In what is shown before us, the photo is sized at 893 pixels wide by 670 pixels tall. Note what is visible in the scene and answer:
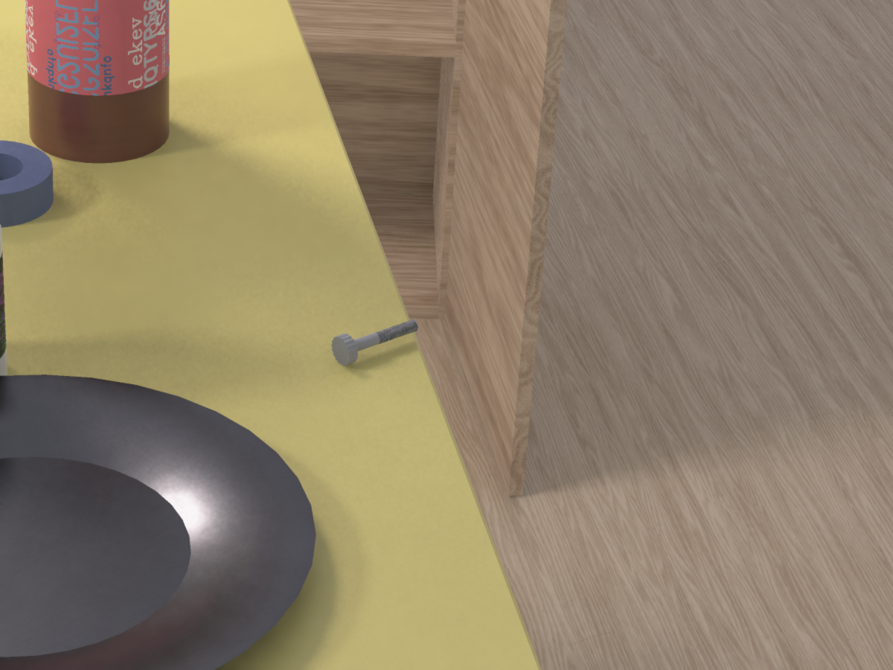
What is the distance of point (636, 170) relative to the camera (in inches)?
116.50

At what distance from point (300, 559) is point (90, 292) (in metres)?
0.257

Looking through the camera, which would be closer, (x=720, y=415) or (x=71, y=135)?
(x=71, y=135)

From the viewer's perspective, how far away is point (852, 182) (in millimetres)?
2967

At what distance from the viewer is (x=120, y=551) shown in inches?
39.39

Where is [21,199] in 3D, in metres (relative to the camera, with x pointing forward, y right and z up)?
(1.235, -0.215, 0.069)

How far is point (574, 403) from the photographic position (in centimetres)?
249.7

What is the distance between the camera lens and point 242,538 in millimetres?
1002

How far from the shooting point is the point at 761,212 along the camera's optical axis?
113.54 inches

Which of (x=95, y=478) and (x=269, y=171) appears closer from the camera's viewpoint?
(x=95, y=478)

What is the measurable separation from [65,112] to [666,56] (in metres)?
2.039

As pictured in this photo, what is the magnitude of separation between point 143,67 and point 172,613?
1.360ft

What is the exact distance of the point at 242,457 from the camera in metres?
1.049

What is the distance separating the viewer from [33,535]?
3.302ft

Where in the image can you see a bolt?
(351, 346)

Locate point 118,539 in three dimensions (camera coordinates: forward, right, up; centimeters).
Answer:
(100.8, -13.5, -8.4)

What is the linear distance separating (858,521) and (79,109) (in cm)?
124.4

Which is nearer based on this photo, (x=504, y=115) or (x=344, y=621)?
(x=344, y=621)
